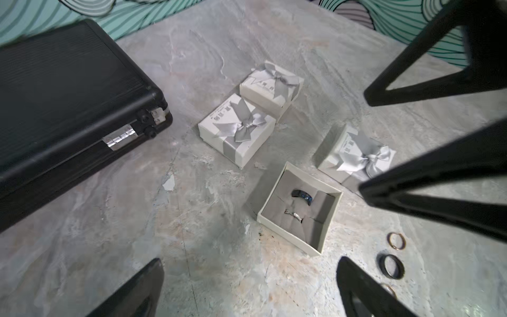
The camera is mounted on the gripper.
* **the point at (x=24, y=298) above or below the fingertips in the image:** below
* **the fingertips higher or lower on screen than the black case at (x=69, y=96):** lower
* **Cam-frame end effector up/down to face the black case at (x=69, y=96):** up
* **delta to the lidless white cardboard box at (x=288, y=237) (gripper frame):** 1.6 inches right, then 2.7 inches down, then 3.0 inches forward
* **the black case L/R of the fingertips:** left
